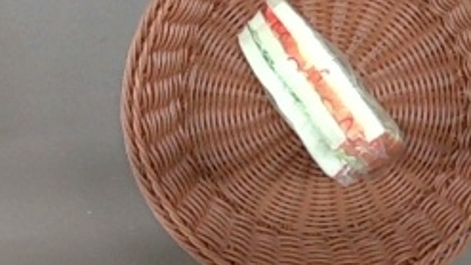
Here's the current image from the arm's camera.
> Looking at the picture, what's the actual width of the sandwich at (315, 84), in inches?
2.1 inches.
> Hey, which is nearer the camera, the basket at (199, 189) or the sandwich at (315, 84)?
The sandwich.
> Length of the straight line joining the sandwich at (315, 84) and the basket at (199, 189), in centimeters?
14.7 centimeters.
